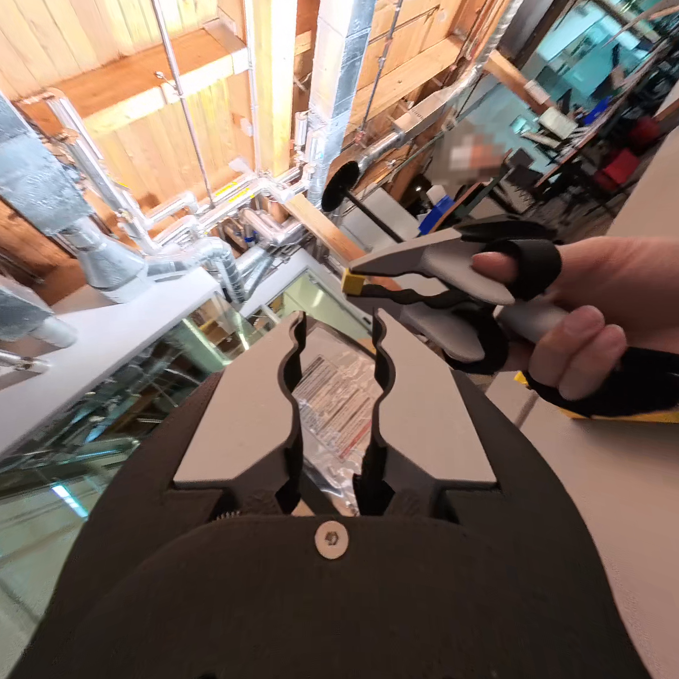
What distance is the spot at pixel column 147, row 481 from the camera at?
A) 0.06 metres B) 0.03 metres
A) 0.06 metres
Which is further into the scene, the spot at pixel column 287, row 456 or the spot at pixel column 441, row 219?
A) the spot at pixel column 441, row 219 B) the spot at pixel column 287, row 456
A) the spot at pixel column 441, row 219
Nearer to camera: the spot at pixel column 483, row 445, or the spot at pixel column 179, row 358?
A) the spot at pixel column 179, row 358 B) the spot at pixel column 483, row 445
B) the spot at pixel column 483, row 445
